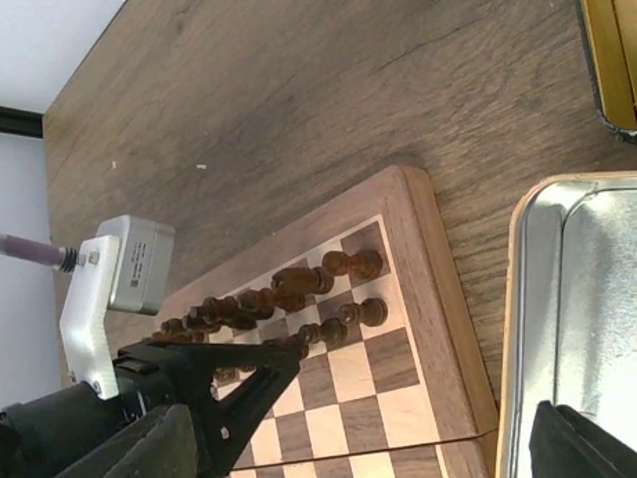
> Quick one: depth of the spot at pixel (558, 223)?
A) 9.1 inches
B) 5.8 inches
A
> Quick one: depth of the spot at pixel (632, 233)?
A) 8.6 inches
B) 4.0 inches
A
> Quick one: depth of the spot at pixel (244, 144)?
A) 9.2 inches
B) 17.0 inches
B
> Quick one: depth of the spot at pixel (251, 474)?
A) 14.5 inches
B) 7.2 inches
A
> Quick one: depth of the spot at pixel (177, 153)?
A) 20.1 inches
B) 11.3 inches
A
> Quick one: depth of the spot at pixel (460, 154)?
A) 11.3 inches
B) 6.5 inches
A
